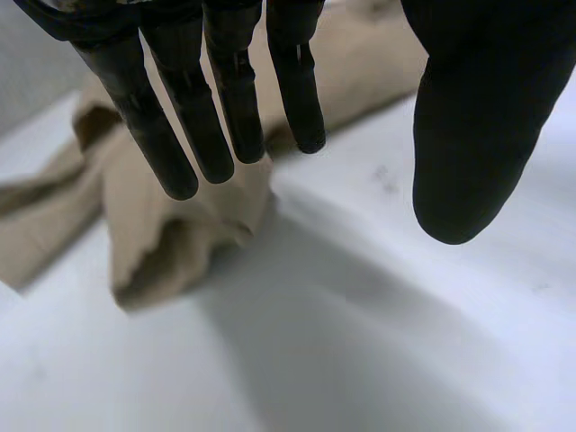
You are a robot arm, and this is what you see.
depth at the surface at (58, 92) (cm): 63.8
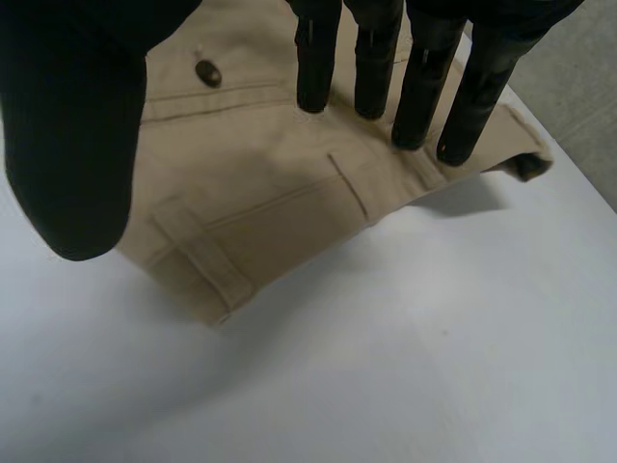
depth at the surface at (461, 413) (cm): 20.3
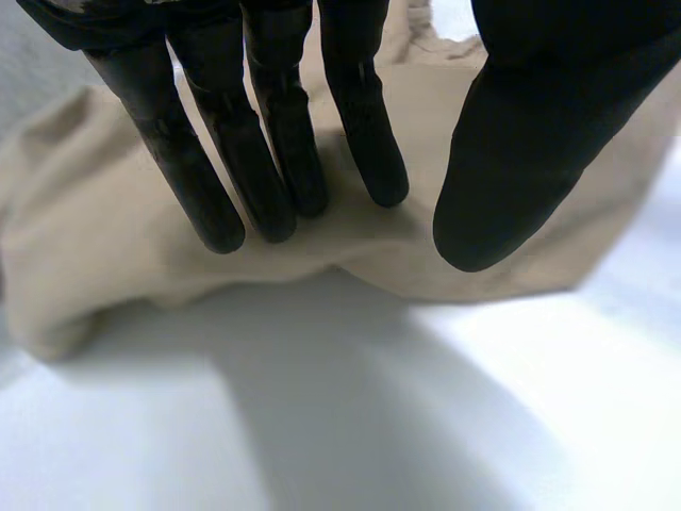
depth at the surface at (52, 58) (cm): 62.1
